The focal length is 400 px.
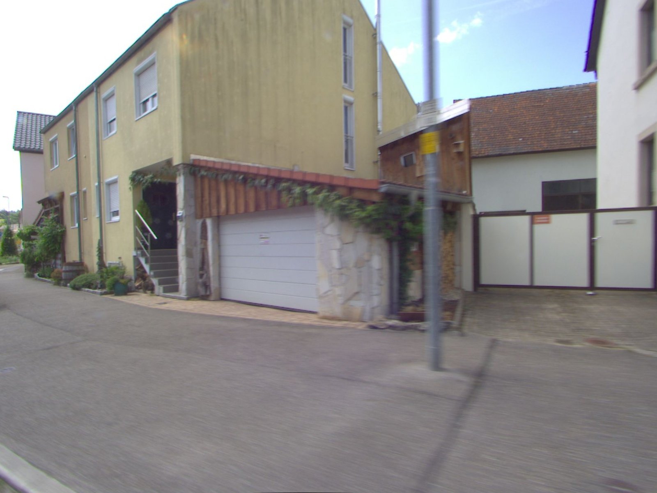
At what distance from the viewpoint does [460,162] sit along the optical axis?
36.6 ft

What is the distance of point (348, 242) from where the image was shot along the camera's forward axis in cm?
688

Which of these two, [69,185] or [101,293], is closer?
[101,293]

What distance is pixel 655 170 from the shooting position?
9.79 m

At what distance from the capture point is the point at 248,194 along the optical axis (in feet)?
27.8

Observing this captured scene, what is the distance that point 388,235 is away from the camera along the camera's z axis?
21.5 feet

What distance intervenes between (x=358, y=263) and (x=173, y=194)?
8.49 m

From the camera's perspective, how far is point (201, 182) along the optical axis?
975 centimetres

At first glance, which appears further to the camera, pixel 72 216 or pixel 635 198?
pixel 72 216

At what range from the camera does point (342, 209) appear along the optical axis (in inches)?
260

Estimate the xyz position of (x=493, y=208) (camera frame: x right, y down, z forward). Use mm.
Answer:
(9631, -2133, 24307)

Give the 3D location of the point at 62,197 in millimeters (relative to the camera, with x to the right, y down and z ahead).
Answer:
(-11558, -2060, 16856)

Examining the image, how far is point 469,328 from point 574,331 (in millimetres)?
1506

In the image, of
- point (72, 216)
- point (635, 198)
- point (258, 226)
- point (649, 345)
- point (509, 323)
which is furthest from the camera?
point (72, 216)

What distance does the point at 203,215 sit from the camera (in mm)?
9721

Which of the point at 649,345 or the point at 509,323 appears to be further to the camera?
the point at 509,323

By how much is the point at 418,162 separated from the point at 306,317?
662 cm

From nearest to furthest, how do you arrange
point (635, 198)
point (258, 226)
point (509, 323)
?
point (509, 323)
point (258, 226)
point (635, 198)

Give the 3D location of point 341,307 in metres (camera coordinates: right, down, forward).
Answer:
(0.21, 1.02, 6.93)

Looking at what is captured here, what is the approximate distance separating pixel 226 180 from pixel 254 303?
8.82ft

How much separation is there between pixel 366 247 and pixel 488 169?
20098 millimetres

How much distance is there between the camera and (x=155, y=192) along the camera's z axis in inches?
489

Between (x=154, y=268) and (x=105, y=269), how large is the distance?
181 cm
